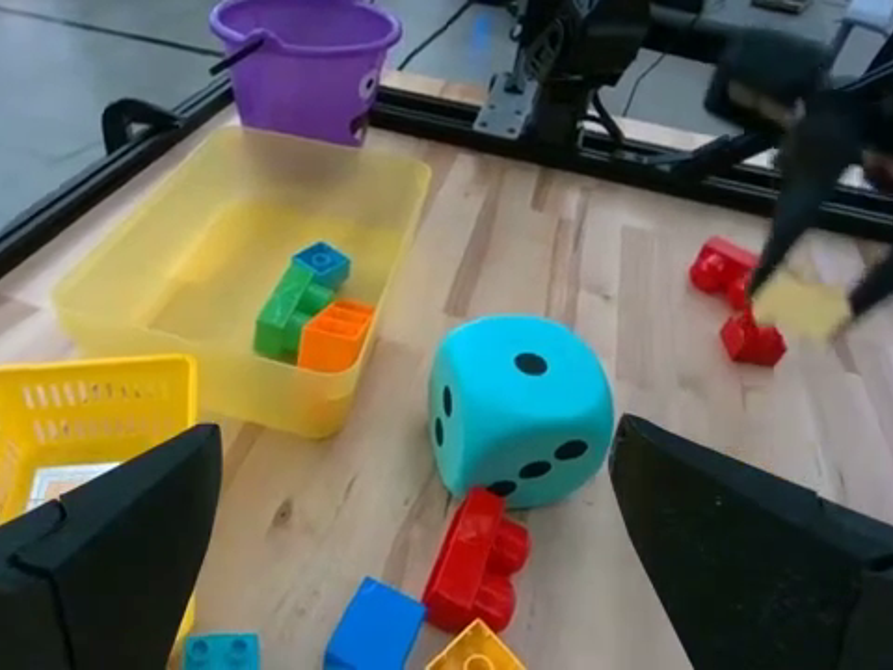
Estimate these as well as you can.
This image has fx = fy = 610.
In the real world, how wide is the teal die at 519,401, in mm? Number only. 96
